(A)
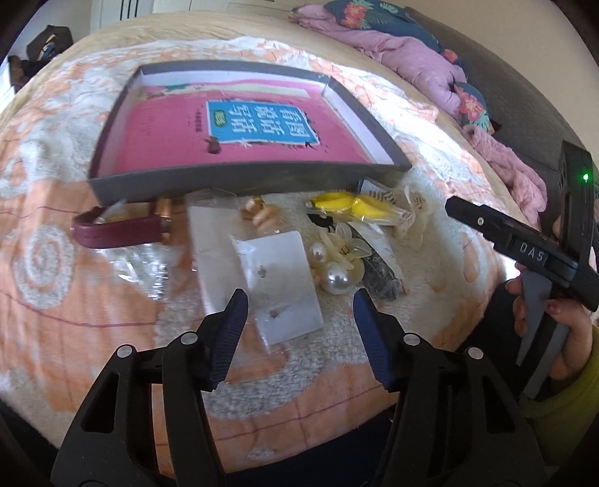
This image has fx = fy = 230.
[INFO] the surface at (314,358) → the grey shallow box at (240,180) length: 0.132 m
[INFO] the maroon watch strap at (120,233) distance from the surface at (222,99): 0.214 m
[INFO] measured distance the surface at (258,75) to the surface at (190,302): 0.321 m
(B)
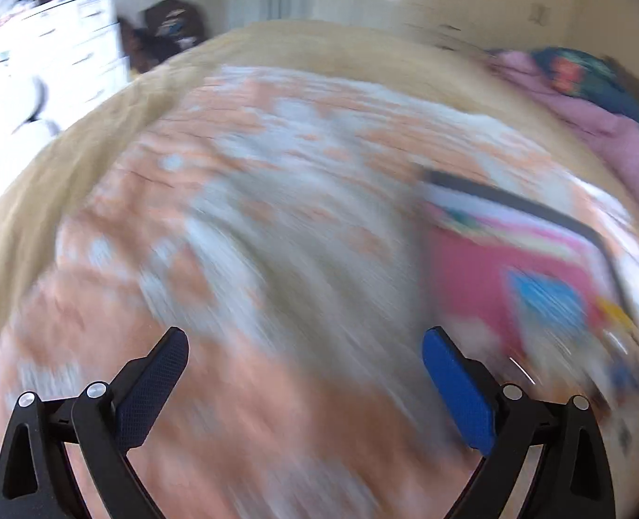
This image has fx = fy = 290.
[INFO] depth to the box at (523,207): 0.249 m
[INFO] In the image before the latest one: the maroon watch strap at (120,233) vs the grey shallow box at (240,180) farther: the grey shallow box
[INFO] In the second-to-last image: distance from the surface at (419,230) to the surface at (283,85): 0.288 m
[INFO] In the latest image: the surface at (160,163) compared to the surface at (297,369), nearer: the surface at (297,369)
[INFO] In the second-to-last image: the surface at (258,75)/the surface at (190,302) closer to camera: the surface at (190,302)
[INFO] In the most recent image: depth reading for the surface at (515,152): 0.377 m
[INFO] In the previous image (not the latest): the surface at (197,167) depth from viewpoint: 0.133 m
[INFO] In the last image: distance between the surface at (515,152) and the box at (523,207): 0.210 m
